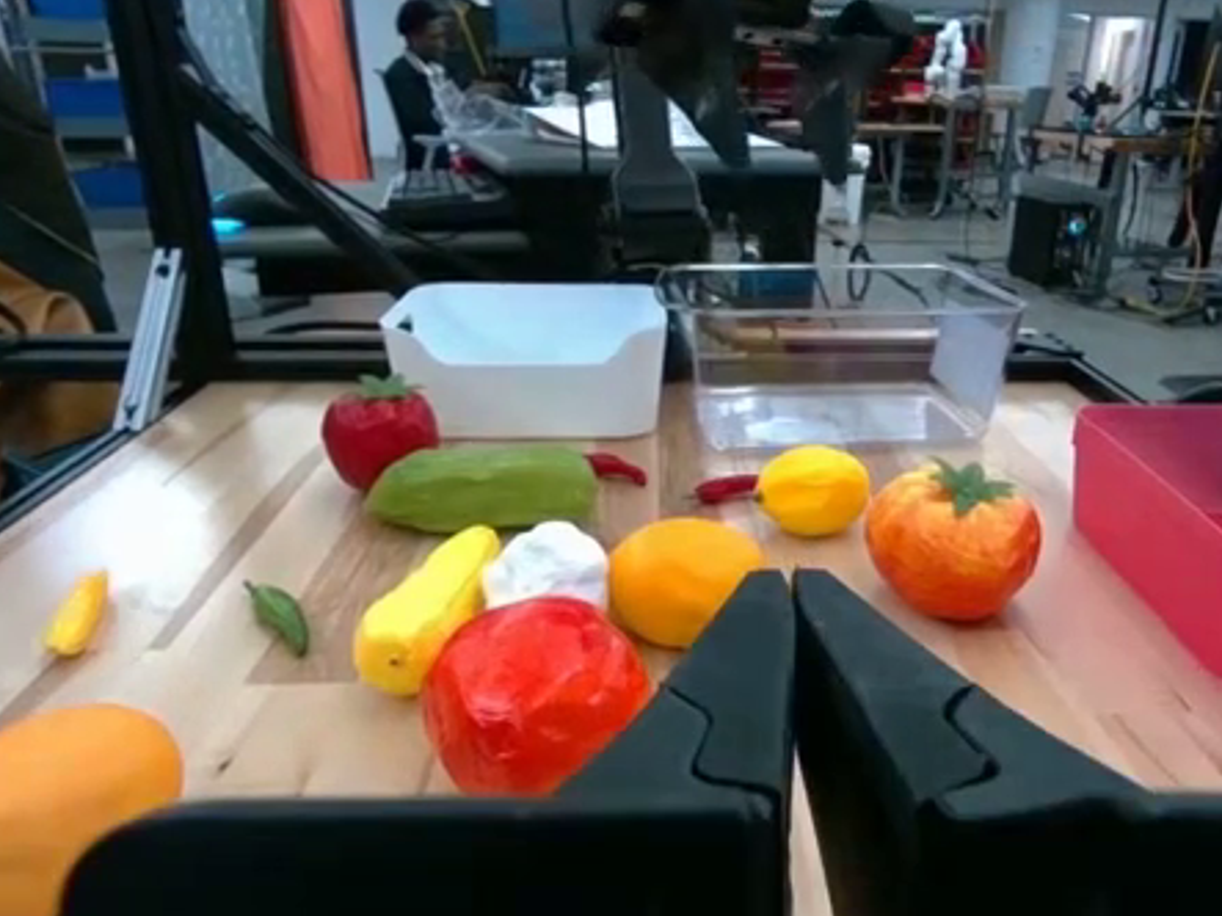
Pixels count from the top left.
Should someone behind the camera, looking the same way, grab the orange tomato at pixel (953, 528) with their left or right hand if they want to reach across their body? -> Left.
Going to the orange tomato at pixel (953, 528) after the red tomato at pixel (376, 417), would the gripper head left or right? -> Right.
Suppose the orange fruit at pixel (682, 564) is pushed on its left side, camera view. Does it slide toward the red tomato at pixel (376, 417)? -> No.
